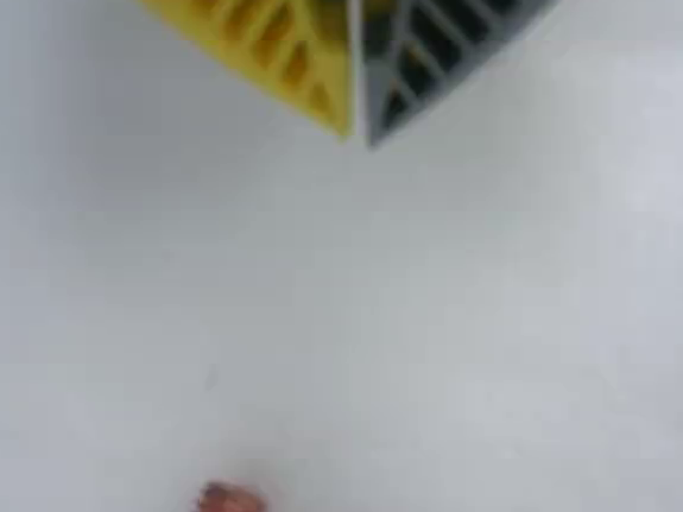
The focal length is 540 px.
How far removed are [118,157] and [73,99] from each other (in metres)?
0.03

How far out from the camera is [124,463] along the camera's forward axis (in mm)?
149

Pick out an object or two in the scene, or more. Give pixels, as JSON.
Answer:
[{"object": "bolt", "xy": [228, 511]}]

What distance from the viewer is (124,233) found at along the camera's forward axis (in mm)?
166

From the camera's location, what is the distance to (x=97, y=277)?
16.2 centimetres

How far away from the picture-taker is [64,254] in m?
0.16

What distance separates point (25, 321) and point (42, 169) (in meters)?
0.05

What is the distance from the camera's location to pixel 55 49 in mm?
181

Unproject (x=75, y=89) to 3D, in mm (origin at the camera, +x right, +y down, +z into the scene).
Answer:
(-87, -55, 178)

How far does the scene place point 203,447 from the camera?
0.15 metres

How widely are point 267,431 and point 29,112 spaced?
0.13 m

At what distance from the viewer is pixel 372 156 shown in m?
0.18

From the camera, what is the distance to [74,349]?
155 mm

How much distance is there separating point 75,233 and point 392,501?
0.399 feet

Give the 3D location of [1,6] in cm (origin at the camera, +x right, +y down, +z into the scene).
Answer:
(-11.6, -8.5, 18.4)
